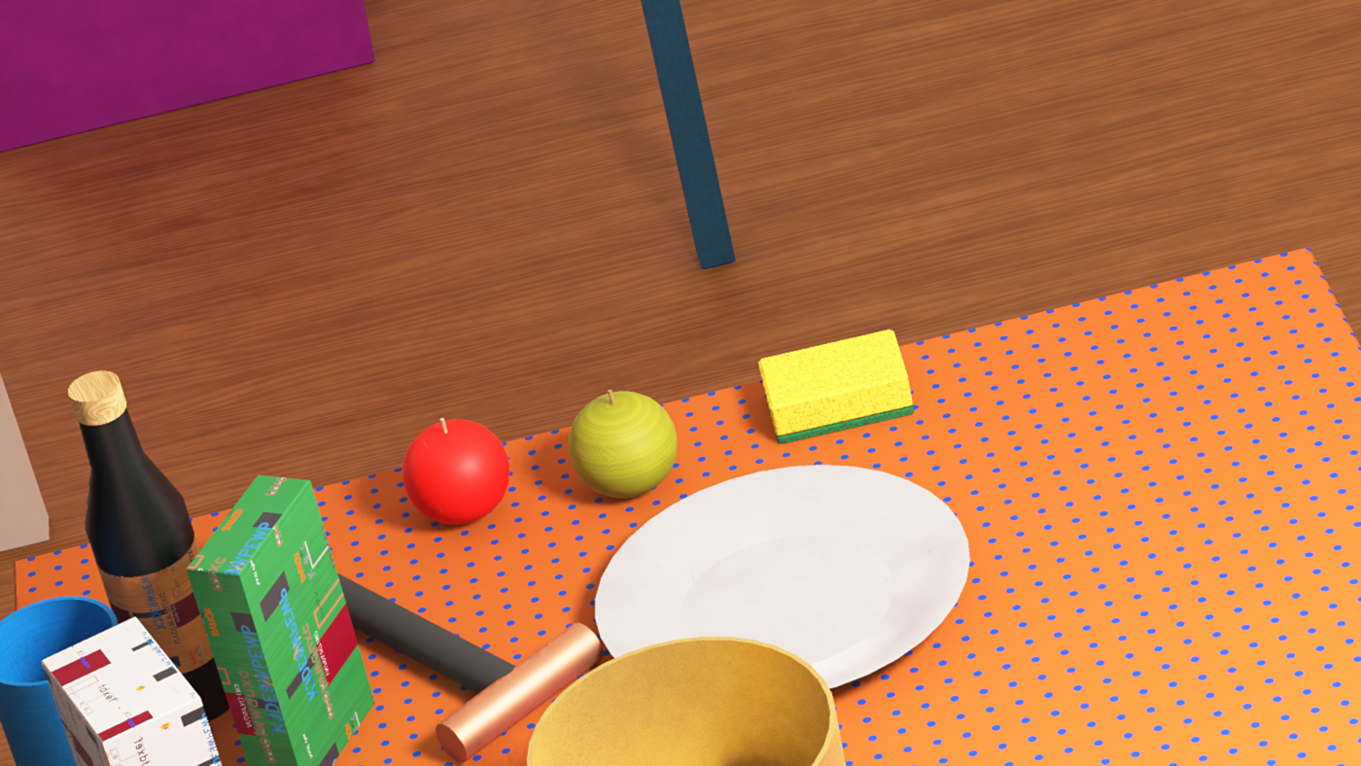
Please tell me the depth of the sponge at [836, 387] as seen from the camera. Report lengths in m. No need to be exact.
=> approximately 2.7 m
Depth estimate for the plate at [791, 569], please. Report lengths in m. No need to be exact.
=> approximately 2.6 m
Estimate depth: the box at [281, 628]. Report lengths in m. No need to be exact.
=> approximately 2.5 m
